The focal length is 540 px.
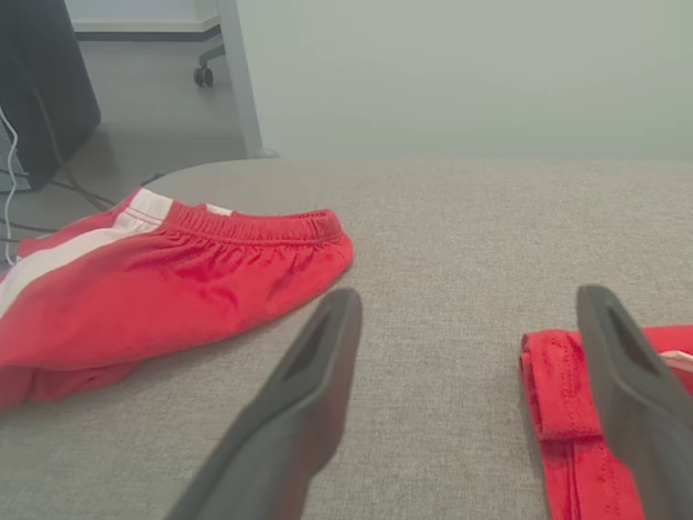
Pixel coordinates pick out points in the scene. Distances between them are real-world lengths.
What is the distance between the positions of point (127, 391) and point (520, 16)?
661 mm

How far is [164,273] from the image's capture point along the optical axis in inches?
12.65

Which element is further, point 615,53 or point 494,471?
point 615,53

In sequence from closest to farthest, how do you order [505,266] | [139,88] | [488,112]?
[505,266] → [488,112] → [139,88]

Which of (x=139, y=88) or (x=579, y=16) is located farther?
(x=139, y=88)

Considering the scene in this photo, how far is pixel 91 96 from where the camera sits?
1.828m

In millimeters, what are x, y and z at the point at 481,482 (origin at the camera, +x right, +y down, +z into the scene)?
(55, 93, 221)

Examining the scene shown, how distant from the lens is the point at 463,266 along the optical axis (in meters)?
0.340

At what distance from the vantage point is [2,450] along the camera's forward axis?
0.285 m

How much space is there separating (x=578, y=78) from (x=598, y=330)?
0.756m

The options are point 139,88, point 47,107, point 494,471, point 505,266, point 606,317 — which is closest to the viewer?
point 606,317

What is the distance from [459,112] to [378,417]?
2.094 feet

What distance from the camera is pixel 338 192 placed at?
46.0cm

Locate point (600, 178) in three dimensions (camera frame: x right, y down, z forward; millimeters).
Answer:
(217, -72, 442)

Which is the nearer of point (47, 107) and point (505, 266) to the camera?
point (505, 266)

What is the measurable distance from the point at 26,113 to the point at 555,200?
55.36 inches

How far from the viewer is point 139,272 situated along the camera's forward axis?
12.32 inches

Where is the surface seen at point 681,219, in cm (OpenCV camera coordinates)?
(24.1, -3.0, 35.6)

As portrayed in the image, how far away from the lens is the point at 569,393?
211 millimetres

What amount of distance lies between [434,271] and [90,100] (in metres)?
1.759

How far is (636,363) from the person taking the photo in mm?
78

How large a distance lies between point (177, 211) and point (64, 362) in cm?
9.8

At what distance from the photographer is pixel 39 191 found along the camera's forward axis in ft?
4.913
